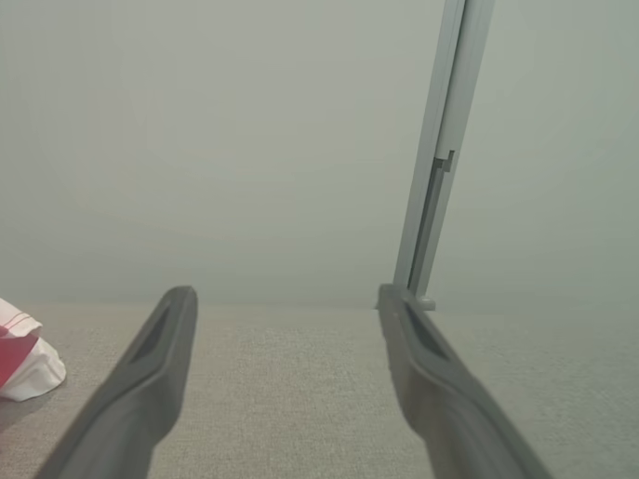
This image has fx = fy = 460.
**Is the point at column 532, row 277 less than 61 centimeters from the camera? Format: JSON**
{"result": false}

**Is the point at column 533, row 299 less than 200 centimeters from the camera? Format: JSON**
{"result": true}

**Is the point at column 576, row 300 less than 35 centimeters from the camera? Format: JSON**
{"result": false}

**Is the point at column 352, row 325 less than 110 centimeters from the camera? Format: JSON**
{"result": true}

